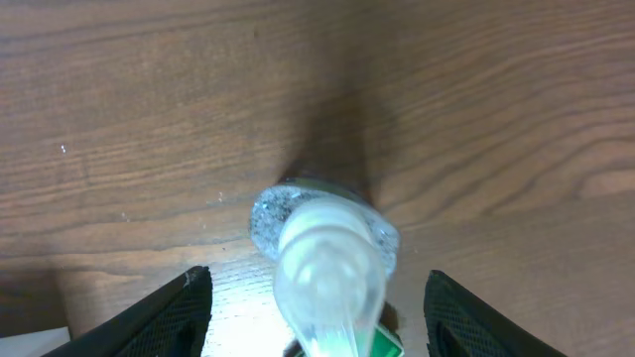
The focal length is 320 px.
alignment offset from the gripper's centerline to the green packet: Right: 5.6 centimeters, then down: 14.4 centimeters.
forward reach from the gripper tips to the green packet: 9.9 centimeters.
